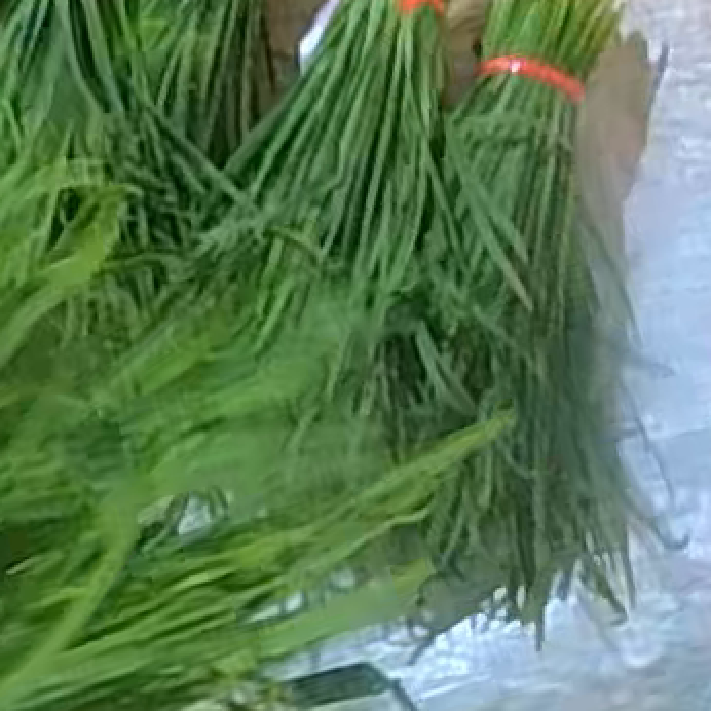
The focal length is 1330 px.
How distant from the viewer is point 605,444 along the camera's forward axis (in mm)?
979

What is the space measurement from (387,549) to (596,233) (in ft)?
0.985

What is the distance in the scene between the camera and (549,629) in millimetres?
936

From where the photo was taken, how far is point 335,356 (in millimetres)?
946

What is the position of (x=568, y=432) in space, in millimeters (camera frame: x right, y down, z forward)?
(155, 56, 966)

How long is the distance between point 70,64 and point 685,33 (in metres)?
0.482

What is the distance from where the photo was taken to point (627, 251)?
102.6 cm

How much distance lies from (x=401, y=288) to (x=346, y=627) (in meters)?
0.253

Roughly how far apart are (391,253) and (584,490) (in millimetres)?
222

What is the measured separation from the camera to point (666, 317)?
0.998 meters

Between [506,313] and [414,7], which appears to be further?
[414,7]

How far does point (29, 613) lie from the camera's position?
1.325 feet

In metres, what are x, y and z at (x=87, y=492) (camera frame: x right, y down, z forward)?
(-0.081, 0.042, 0.408)

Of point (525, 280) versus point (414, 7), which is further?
point (414, 7)

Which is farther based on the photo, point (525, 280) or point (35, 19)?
point (35, 19)

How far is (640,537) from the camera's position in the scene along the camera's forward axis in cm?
94.8

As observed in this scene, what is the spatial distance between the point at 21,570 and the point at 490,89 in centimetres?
66.7

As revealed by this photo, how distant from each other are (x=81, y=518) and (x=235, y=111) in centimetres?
67.2

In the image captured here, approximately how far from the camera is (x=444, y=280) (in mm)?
935

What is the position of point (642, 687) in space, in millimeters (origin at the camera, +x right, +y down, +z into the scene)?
(198, 230, 911)

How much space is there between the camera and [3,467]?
42.0 centimetres
